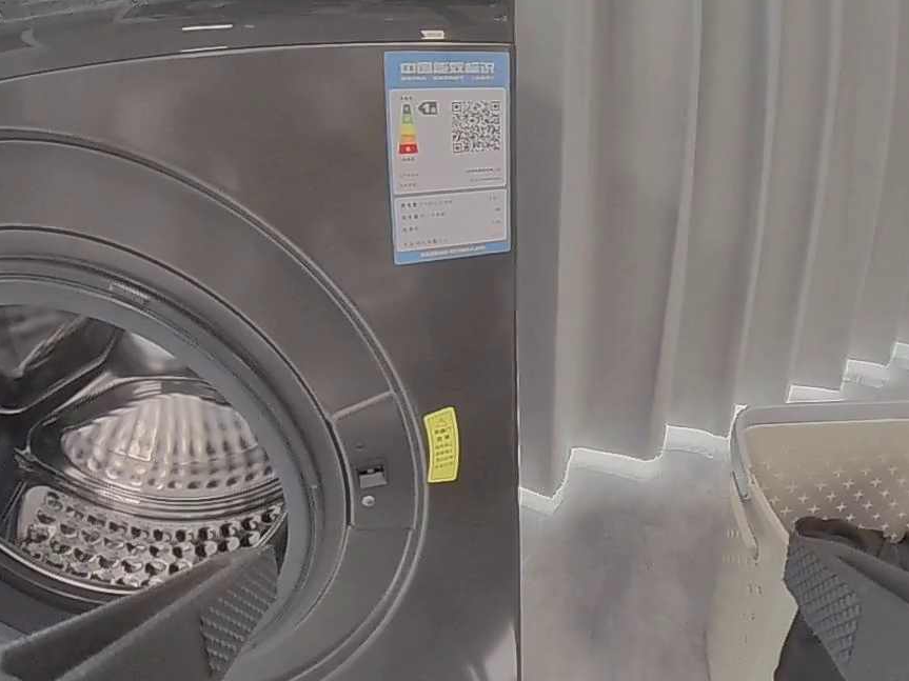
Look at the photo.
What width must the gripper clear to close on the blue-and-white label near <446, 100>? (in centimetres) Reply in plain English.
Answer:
I'd estimate 6.4 cm.
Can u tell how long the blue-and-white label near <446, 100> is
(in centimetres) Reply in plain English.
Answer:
I'd say 10.9 cm.
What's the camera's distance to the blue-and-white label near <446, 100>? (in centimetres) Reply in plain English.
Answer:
That's 26.9 cm.
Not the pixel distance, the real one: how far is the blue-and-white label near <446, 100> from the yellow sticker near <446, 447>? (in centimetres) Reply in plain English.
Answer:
About 20.7 cm, straight-line.
